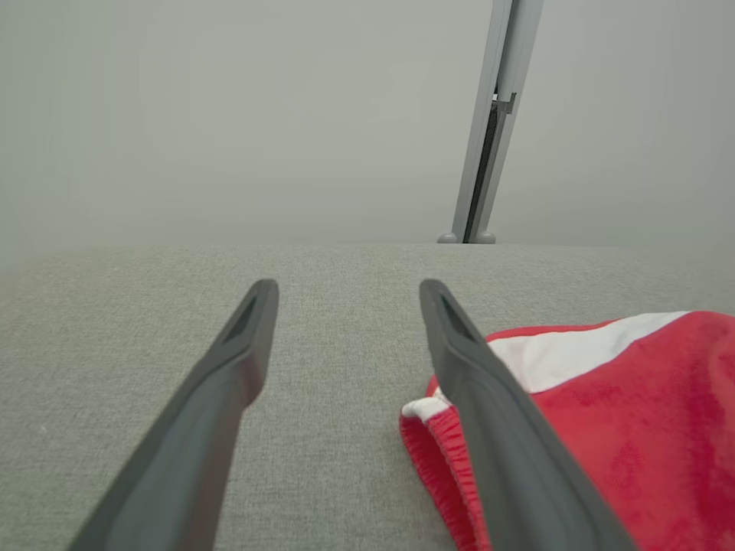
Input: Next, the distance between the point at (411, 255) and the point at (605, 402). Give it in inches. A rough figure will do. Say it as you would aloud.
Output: Nine inches.
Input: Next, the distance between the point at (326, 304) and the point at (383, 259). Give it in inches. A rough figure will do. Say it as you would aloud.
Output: Four inches.
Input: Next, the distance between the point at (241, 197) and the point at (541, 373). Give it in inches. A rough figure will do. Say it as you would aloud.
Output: Twenty-five inches.
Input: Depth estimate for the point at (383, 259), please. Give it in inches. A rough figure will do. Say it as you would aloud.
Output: Fifteen inches.
